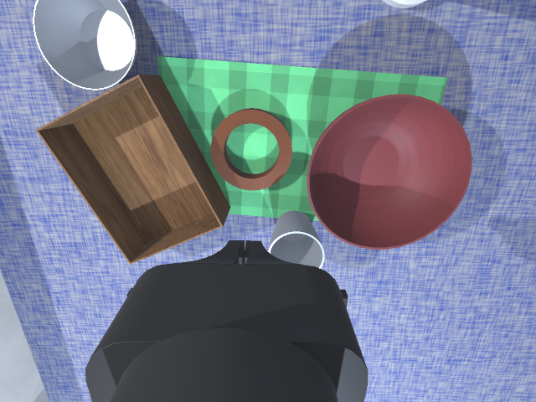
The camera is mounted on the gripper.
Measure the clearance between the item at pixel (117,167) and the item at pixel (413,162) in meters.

0.120

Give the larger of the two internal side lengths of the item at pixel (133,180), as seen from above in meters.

0.202

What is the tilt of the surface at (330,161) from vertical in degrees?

53

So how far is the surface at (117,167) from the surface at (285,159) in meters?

0.249

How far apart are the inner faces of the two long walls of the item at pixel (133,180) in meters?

0.145

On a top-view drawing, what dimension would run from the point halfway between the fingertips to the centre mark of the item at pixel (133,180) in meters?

0.167

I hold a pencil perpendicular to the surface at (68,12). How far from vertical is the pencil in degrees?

63

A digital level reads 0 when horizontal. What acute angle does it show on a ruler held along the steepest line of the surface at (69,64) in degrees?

66

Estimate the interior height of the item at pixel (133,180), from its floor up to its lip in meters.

0.066

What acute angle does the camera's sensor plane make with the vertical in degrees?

69

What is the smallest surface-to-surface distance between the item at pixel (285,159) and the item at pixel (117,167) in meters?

0.015

